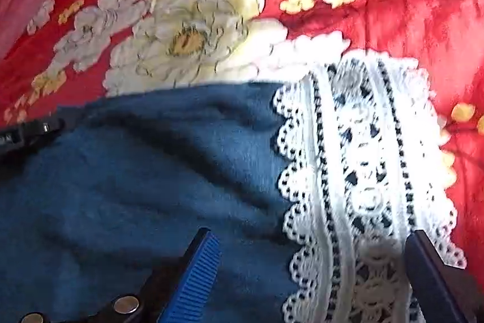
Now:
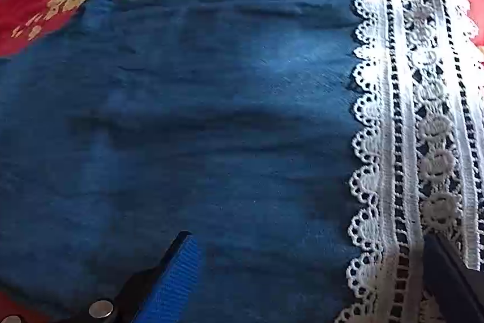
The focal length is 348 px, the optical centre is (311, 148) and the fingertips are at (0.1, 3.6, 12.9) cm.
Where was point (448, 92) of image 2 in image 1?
[389, 198]
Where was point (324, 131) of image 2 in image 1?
[259, 251]
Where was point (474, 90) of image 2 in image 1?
[423, 191]
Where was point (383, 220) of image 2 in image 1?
out of view
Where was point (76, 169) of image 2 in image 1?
[49, 287]
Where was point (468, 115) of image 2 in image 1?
[414, 226]
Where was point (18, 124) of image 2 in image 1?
[7, 233]
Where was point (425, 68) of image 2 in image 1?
[362, 169]
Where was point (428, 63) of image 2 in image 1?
[366, 163]
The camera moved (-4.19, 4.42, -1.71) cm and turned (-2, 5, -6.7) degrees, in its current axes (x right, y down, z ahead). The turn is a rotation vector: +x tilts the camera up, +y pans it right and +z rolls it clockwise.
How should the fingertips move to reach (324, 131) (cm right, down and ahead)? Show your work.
Match in image 1: (259, 251)
Lens distortion: small
Corrected for the turn = (259, 251) rotated by (2, -5, 6.7) degrees = (217, 231)
Shift in x = 217 − 324 = -107 px
Pixels from centre = 217 − 311 = -94 px
Depth = (focal length × move right − pixels from centre × move ahead) / shift = (348 × (-4.19) − (-94) × (-1.71)) / (-107) = (-1458.12 − 160.74) / (-107) = -1618.86 / (-107) = 15.1 cm
Right of the camera = (x − centre x) × depth / focal length = (324 − 311) × 15.1 / 348 = 0.6 cm
Down from the camera = (y − centre y) × depth / focal length = (131 − 148) × 15.1 / 348 = -0.7 cm
From the fingertips = (right, down, depth) − fingertips = (0.6, -0.7, 15.1) − (0.1, 3.6, 12.9) = (0.5, -4.3, 2.2) cm
Between the fingers? no
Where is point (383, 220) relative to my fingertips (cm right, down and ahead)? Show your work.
Match in image 1: out of view, so can't triangulate
Estimated depth ≈ 12.4 cm
Right of the camera = (x − centre x) × depth / focal length = (383 − 311) × 12.4 / 348 = 2.6 cm
Down from the camera = (y − centre y) × depth / focal length = (220 − 148) × 12.4 / 348 = 2.6 cm
From the fingertips = (right, down, depth) − fingertips = (2.6, 2.6, 12.4) − (0.1, 3.6, 12.9) = (2.5, -1.0, -0.5) cm
Between the fingers? maybe
